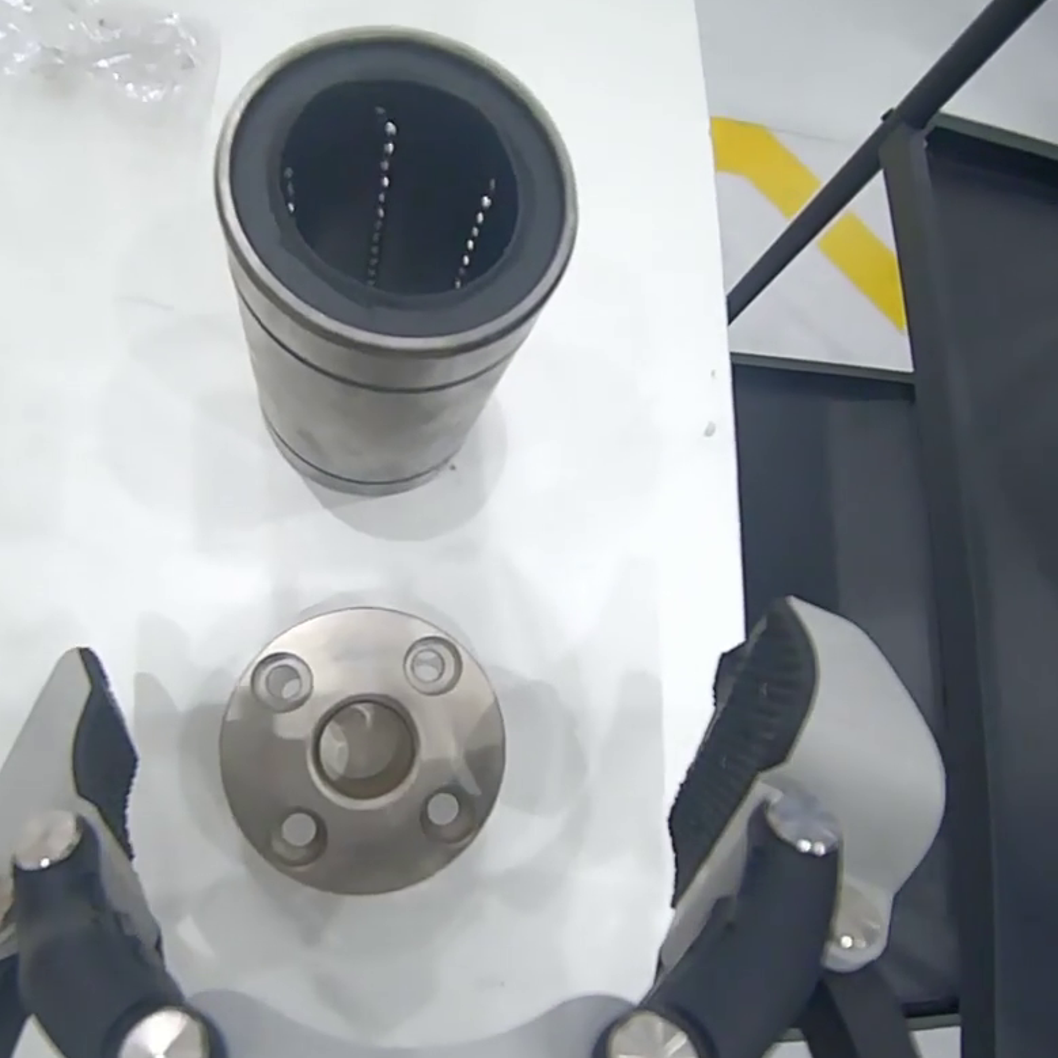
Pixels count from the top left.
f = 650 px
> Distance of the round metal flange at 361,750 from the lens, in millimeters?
approx. 123 mm
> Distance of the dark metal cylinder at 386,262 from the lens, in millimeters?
approx. 131 mm
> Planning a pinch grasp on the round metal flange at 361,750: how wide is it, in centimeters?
approx. 5.5 cm
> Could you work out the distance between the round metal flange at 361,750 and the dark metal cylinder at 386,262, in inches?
approx. 3.9 in
